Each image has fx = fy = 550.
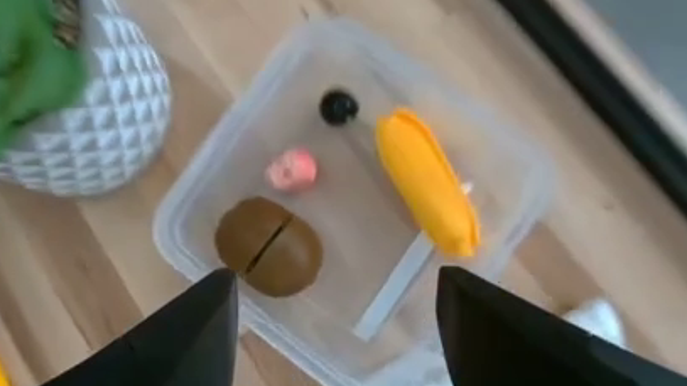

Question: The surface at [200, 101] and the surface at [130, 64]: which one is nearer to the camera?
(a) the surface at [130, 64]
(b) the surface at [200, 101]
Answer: (a)

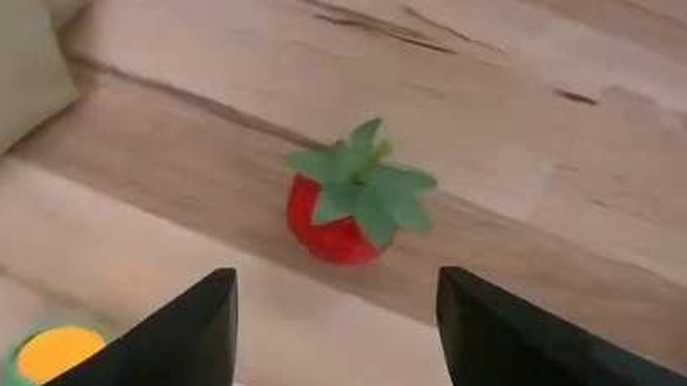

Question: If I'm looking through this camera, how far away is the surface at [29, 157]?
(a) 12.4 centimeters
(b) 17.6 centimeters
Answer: (b)

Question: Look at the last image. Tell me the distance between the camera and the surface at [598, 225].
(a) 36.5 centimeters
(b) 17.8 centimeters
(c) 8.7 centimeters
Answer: (b)

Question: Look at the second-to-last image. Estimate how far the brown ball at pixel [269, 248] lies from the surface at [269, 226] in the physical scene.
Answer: 1.3 centimeters.

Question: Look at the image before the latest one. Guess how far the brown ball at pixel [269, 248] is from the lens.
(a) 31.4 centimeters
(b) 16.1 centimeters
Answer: (a)

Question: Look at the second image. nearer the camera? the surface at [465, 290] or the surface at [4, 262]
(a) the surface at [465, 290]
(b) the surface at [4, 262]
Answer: (a)

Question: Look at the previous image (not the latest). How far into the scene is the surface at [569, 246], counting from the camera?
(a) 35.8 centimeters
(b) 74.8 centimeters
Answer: (a)

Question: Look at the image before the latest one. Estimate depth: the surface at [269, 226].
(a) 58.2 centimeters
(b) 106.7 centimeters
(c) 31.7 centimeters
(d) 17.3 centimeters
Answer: (c)

